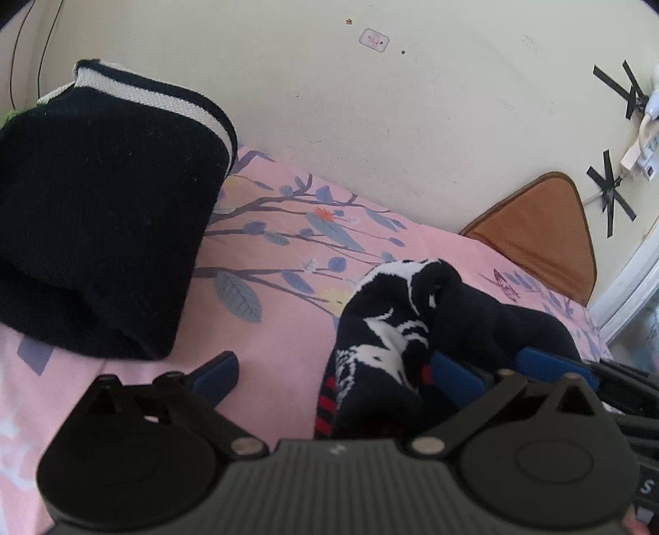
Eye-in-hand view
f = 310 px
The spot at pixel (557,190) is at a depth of four hundred two millimetres.
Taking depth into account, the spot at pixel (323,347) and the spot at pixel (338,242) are one hundred thirty-nine millimetres apart.
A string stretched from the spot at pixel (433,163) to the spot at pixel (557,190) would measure two hundred thirty-six millimetres.
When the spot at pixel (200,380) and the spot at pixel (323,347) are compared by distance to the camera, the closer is the spot at pixel (200,380).
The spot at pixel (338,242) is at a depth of three hundred five millimetres.
